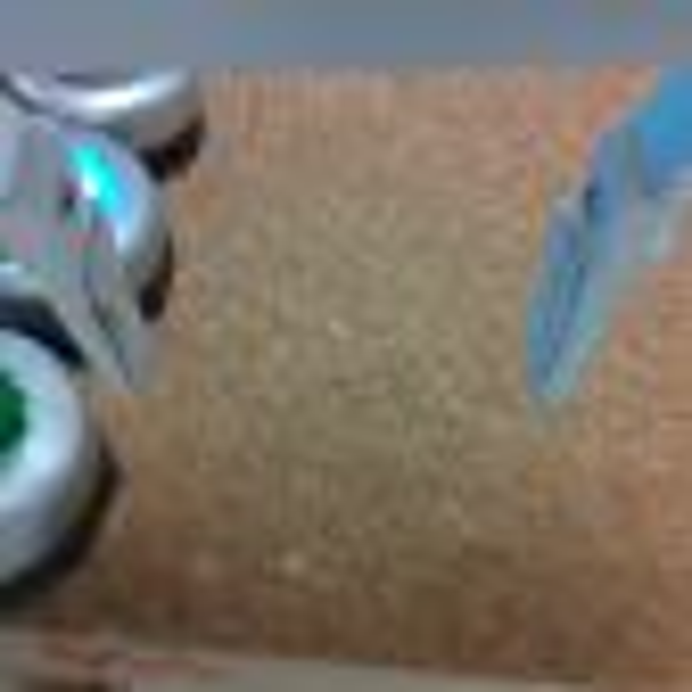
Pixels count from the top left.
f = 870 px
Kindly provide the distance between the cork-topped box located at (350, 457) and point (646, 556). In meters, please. 0.089 meters
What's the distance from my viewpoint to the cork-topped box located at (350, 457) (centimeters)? 26.2 centimeters
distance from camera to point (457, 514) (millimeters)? 251 millimeters
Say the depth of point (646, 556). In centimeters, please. 24.6 centimeters
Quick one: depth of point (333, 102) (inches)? 14.2 inches
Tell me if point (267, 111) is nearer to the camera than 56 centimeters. Yes
